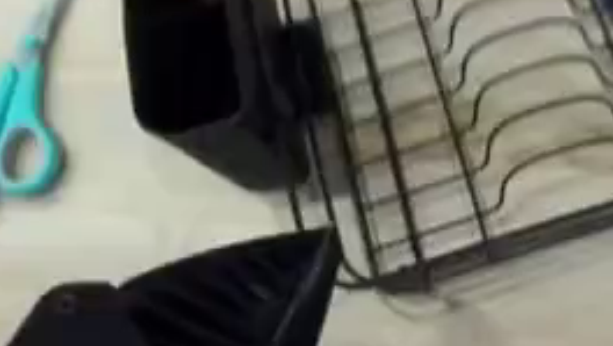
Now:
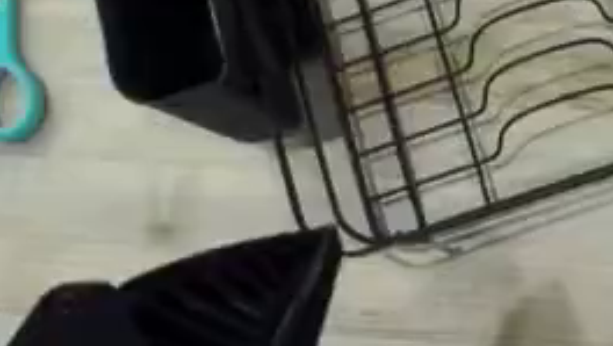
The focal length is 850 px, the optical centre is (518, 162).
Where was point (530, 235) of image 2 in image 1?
[529, 290]
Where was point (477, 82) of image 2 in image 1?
[480, 140]
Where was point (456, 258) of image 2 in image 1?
[455, 312]
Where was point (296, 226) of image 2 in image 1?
hidden
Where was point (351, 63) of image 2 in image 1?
[360, 123]
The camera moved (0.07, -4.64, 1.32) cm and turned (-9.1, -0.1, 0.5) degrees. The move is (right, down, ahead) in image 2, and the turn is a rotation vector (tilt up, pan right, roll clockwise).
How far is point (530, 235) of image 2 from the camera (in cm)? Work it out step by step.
Same point in image 1: (529, 290)
Lens distortion: small
Without the rotation = (529, 290) rotated by (9.1, 0.1, -0.5) degrees = (531, 154)
Parallax in y = 154 - 235 = -81 px
Pixels from centre = 154 - 162 = -8 px
Depth = (focal length * move down - pixels from centre * move ahead) / parallax = (850 * (-4.64) - (-8) * 1.32) / (-81) = (-3944 - (-10.56)) / (-81) = -3933.44 / (-81) = 48.6 cm
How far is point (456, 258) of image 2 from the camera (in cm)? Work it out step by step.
Same point in image 1: (455, 312)
Lens distortion: small
Without the rotation = (455, 312) rotated by (9.1, 0.1, -0.5) degrees = (458, 176)
Parallax in y = 176 - 258 = -82 px
Pixels from centre = 176 - 162 = 14 px
Depth = (focal length * move down - pixels from centre * move ahead) / parallax = (850 * (-4.64) - 14 * 1.32) / (-82) = (-3944 - 18.48) / (-82) = -3962.48 / (-82) = 48.3 cm
